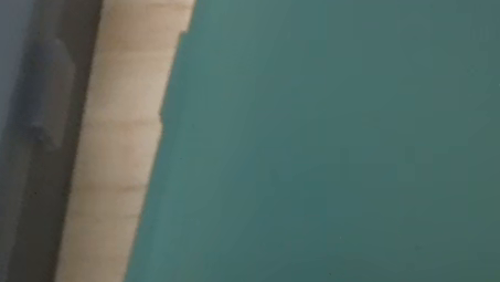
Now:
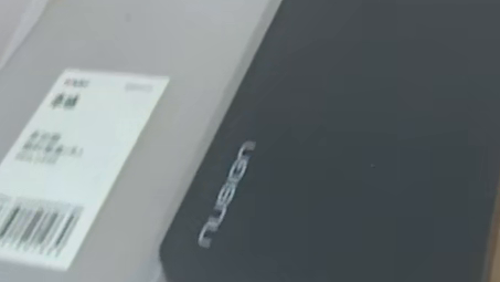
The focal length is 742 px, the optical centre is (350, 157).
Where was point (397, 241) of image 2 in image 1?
out of view
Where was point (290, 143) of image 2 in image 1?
out of view
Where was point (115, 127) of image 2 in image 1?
out of view
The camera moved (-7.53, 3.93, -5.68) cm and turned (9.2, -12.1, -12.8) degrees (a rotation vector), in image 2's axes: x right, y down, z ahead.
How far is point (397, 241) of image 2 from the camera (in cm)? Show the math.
Same point in image 1: out of view, so can't triangulate
Estimated depth: about 15.2 cm
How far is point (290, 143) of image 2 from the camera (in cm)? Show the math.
Same point in image 1: out of view, so can't triangulate
Estimated depth: about 17.2 cm
